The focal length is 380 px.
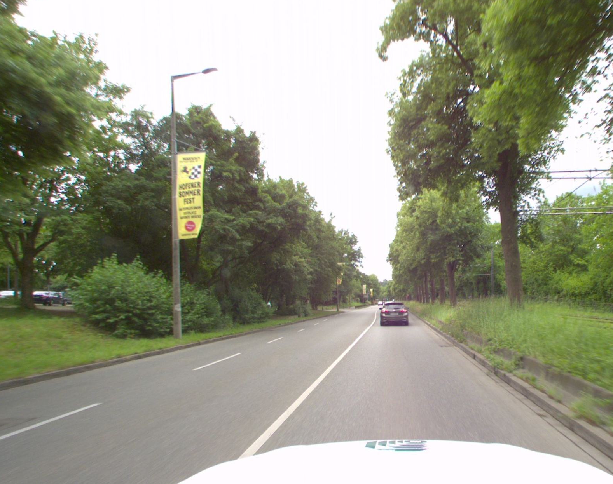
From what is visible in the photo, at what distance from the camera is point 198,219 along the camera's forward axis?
55.9ft

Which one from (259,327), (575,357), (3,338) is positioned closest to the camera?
(575,357)

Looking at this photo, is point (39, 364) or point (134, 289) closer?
point (39, 364)

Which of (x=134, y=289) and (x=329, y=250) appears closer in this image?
(x=134, y=289)

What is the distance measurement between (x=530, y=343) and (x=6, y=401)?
9616 mm

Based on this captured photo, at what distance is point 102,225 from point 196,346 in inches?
723

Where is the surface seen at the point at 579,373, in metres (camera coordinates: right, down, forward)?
(3.81, 1.78, 4.45)

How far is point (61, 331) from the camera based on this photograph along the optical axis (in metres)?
15.5

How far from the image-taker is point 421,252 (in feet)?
93.2

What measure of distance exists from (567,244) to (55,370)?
50.4 meters

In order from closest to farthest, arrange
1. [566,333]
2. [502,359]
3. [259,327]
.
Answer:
1. [566,333]
2. [502,359]
3. [259,327]

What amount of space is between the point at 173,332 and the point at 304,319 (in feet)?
57.8

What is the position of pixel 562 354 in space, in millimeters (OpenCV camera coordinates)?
(4311, 1833, 5460)

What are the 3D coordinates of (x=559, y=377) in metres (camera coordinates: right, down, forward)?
(3.79, 1.98, 4.83)

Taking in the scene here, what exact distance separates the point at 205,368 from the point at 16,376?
3761mm

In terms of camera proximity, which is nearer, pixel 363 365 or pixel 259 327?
pixel 363 365

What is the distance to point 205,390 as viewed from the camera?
6839 millimetres

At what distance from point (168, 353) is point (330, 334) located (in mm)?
6954

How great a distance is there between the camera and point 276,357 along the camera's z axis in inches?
419

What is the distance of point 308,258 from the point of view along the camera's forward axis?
37855mm

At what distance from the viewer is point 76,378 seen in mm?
9711

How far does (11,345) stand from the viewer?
13085mm

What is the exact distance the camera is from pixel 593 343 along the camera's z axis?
506cm
